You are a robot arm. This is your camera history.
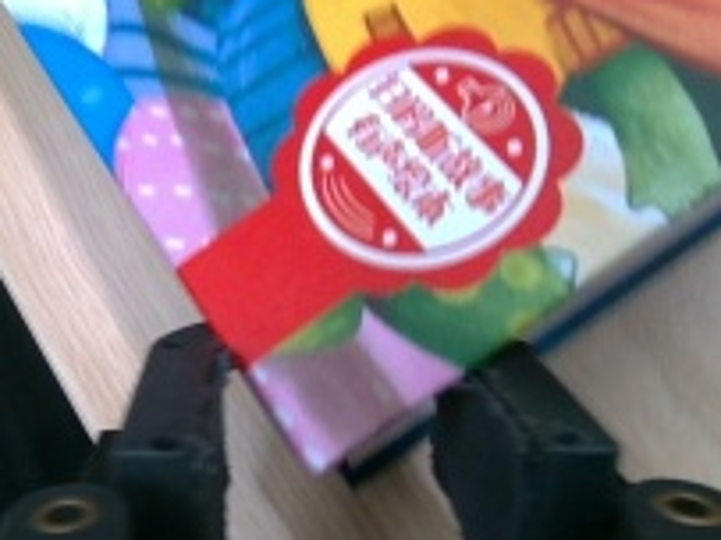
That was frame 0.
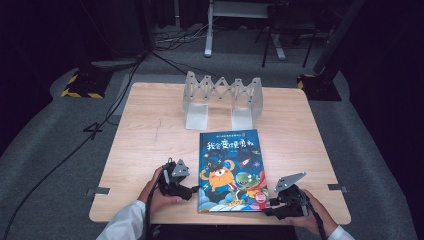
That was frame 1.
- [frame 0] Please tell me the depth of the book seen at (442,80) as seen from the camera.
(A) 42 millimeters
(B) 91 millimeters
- B
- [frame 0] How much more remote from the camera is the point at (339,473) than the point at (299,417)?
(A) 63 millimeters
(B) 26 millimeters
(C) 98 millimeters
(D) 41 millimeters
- D
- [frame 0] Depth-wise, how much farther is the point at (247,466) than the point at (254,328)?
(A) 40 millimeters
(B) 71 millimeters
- A
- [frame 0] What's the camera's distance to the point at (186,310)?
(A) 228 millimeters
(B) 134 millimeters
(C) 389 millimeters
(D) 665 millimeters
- B
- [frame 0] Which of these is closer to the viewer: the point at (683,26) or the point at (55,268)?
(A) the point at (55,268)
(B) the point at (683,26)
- B
